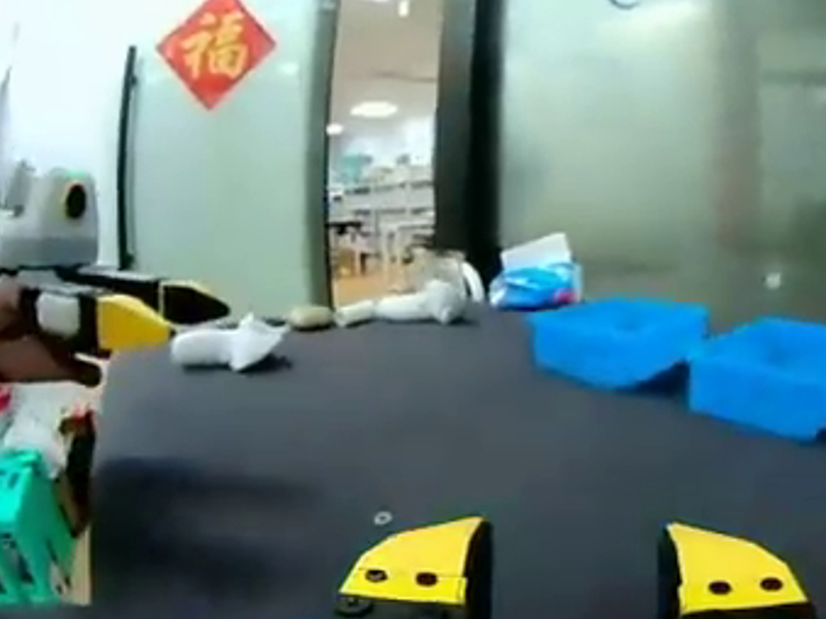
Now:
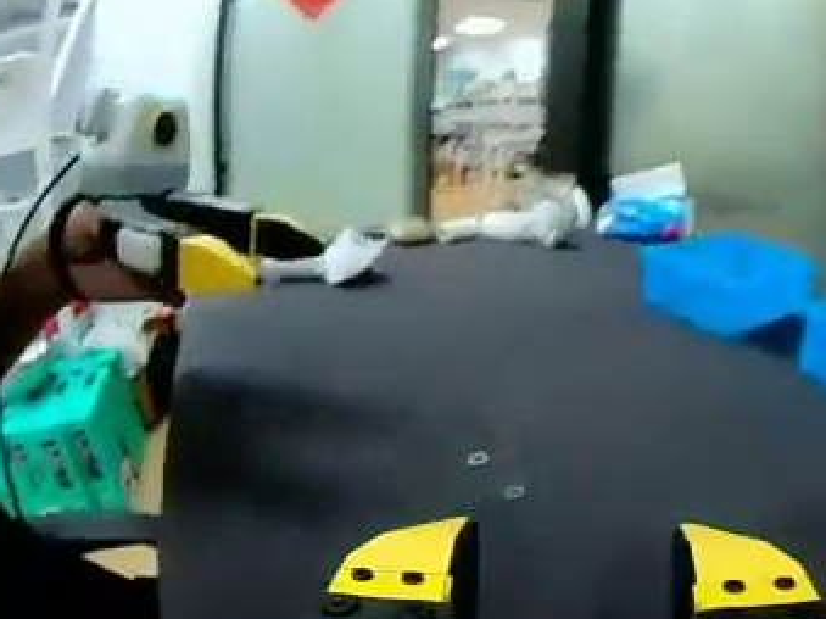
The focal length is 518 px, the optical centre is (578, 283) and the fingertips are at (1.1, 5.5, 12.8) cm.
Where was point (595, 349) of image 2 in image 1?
[491, 413]
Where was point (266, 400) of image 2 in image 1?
[185, 482]
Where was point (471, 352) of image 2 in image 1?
[373, 426]
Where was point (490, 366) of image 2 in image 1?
[393, 438]
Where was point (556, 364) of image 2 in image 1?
[455, 430]
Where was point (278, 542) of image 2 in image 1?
[213, 615]
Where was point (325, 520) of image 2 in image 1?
[256, 592]
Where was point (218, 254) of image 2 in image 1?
[134, 311]
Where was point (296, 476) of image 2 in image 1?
[221, 553]
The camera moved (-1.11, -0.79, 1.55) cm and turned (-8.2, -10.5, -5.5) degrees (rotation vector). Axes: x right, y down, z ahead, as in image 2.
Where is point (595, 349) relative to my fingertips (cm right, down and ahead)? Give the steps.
In image 1: (491, 413)
Lens distortion: too large to triangulate
Estimated depth: about 39.3 cm
Right of the camera = (x - centre x) * depth / focal length = (595 - 578) * 39.3 / 518 = 1.3 cm
Down from the camera = (y - centre y) * depth / focal length = (349 - 283) * 39.3 / 518 = 5.0 cm
Offset = (right, down, depth) - fingertips = (1.3, 5.0, 39.3) - (1.1, 5.5, 12.8) = (0.2, -0.5, 26.5) cm
Between the fingers? no
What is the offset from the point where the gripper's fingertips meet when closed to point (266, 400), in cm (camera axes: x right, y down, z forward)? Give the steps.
In image 1: (185, 482)
Lens distortion: too large to triangulate
Estimated depth: about 27.7 cm
Right of the camera: about -19.6 cm
Down from the camera: about 7.4 cm
Offset = (right, down, depth) - fingertips = (-19.6, 7.4, 27.7) - (1.1, 5.5, 12.8) = (-20.7, 1.9, 14.9) cm
Between the fingers? no
